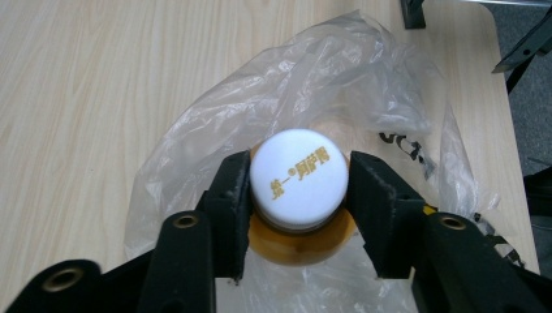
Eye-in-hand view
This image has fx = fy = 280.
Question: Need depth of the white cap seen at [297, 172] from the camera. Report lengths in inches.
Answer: Around 3.5 inches.

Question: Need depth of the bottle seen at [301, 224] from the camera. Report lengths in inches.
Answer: Around 3.3 inches.

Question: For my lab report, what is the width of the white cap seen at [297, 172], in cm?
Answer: Around 3.0 centimeters.

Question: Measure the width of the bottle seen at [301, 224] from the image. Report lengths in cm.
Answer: Around 2.8 centimeters.

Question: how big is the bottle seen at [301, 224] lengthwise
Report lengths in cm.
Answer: Around 4.6 centimeters.

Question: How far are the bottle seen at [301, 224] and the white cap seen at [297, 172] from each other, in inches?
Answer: Around 0.6 inches.

